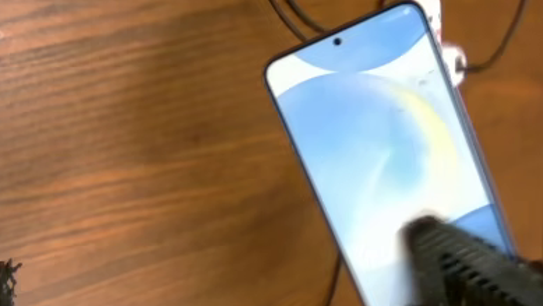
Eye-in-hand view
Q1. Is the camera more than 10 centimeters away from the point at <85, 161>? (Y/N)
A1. Y.

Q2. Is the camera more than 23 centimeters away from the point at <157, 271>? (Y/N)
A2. Y.

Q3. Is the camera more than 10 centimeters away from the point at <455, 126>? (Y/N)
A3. Y.

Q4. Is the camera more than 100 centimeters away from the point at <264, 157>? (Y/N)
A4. N.

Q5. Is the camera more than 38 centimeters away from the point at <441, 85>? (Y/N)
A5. N.

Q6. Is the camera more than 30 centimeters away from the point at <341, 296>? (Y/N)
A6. Y.

